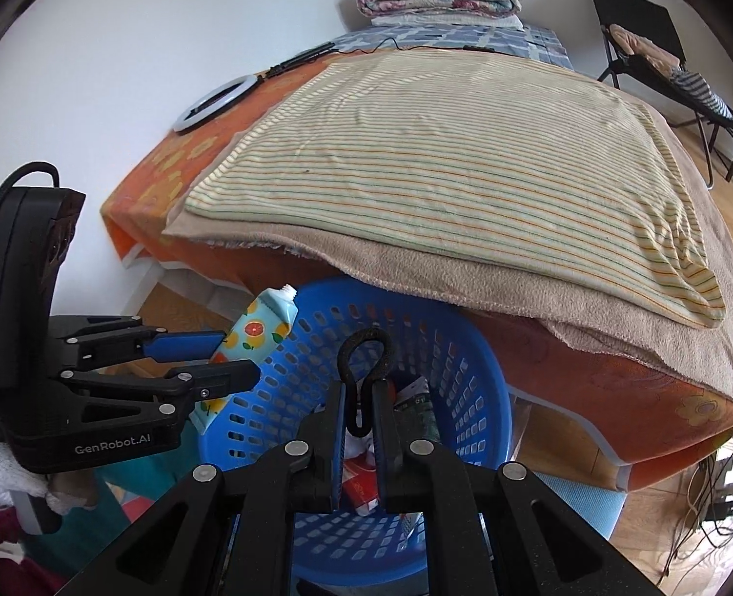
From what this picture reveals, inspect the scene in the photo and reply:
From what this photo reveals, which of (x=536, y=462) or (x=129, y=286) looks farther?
(x=129, y=286)

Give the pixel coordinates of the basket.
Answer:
(461, 379)

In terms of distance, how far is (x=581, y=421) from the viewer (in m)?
0.263

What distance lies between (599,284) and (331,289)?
21.1cm

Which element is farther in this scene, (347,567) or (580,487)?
(580,487)

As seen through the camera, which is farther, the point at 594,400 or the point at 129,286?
the point at 129,286

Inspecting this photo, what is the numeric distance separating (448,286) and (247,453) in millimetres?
241

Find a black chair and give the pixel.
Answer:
(646,20)

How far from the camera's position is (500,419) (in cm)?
17.2

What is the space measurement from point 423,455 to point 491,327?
16.1 centimetres

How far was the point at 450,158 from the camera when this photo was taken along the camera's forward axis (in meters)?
0.228

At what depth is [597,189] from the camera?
0.182m

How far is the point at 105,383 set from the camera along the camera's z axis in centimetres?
8.5

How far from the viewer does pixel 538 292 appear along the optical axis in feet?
0.512

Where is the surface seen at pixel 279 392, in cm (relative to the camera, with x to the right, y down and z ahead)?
(-10.0, 10.8, 32.2)

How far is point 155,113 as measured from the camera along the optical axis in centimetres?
56.8

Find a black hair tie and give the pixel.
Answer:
[364, 359]

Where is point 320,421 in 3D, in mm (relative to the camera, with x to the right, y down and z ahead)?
(-14, 38, 86)

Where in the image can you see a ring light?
(214, 103)

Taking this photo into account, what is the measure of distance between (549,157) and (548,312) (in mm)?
158

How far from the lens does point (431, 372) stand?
0.339 m
